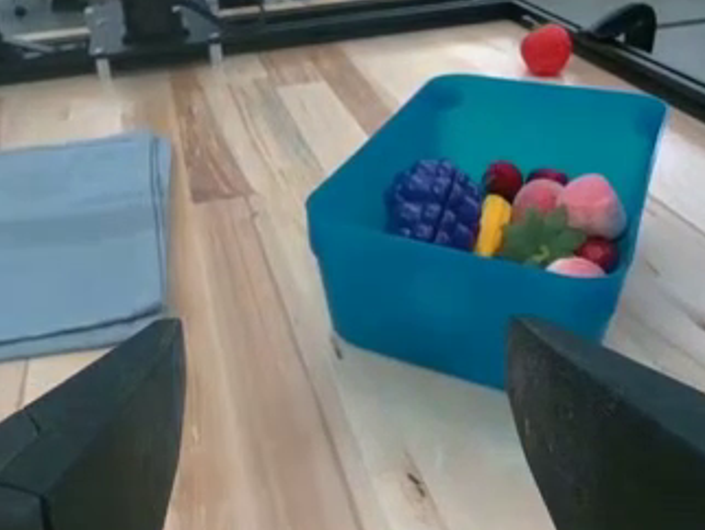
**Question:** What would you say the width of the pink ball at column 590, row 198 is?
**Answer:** My estimate is 26 mm.

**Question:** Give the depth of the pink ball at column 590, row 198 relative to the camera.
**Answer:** Estimated at 338 mm.

